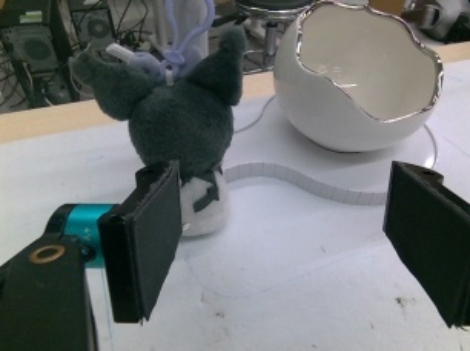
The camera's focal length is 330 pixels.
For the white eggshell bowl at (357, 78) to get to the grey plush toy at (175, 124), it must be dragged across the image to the left.
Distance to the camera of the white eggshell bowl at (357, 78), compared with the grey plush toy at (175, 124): farther.
